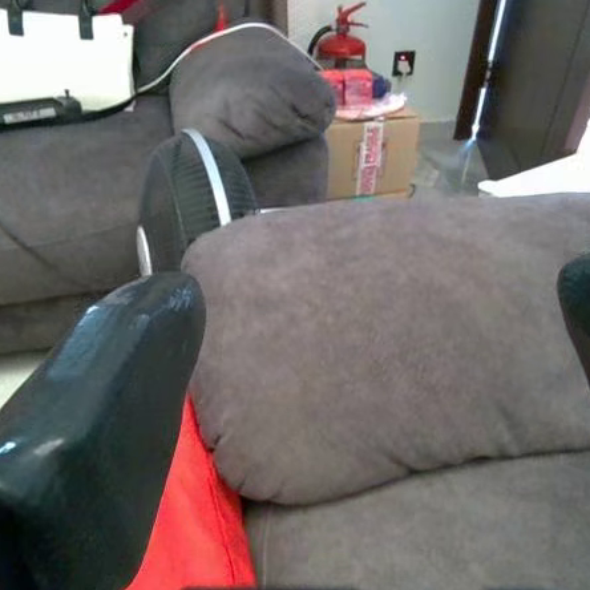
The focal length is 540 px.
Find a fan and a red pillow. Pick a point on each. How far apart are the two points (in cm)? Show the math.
Fan: pixel (197, 189), depth: about 67.0 cm
Red pillow: pixel (197, 548), depth: about 37.9 cm
Offset across the image: about 32.1 cm
Depth offset = 67.0 - 37.9 = 29.1 cm
Distance = sqrt(offset across the image^2 + depth offset^2) = sqrt(32.1^2 + 29.1^2) = 43.3 cm
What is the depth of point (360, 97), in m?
1.197
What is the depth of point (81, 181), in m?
0.927
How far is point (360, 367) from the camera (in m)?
0.431
